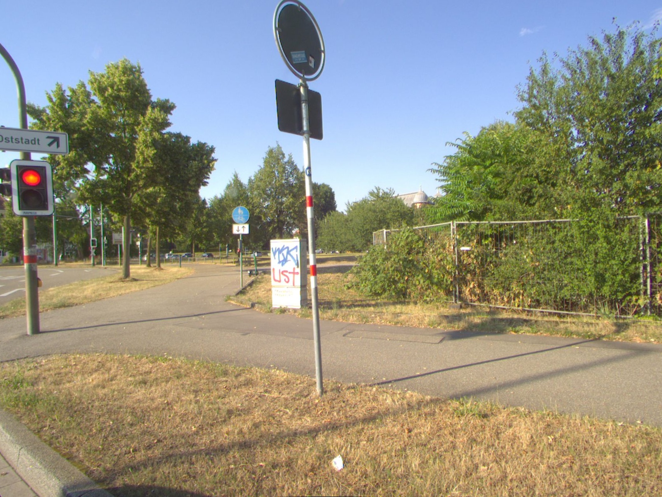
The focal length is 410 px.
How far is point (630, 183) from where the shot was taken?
7.08 metres

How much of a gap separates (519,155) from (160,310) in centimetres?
897

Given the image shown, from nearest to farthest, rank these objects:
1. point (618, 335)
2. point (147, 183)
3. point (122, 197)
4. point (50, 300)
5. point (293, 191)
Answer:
point (618, 335), point (50, 300), point (122, 197), point (147, 183), point (293, 191)

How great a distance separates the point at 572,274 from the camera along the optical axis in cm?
816

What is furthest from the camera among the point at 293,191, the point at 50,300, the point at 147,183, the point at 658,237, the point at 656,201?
the point at 293,191

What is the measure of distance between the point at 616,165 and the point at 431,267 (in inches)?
162

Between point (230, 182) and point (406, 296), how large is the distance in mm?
34090

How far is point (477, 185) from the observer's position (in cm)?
1080

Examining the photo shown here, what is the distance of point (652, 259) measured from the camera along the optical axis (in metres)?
7.36

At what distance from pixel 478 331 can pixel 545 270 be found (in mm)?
2963

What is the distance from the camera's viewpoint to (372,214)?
195ft

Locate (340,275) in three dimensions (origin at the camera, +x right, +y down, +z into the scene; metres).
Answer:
(0.46, 1.28, 19.88)

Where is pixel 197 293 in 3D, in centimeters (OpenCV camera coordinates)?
(-453, 145, 1363)

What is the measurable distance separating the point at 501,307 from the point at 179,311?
736 centimetres

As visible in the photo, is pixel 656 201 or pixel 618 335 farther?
pixel 656 201

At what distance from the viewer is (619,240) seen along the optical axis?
24.4 ft

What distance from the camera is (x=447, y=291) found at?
9714mm

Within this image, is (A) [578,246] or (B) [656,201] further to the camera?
(A) [578,246]

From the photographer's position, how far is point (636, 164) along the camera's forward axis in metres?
7.62

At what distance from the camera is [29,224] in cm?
5382

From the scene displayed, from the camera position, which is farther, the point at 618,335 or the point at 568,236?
the point at 568,236

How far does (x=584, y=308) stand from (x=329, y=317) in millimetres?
5398

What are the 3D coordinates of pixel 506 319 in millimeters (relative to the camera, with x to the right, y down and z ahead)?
(3100, 1205, 7211)
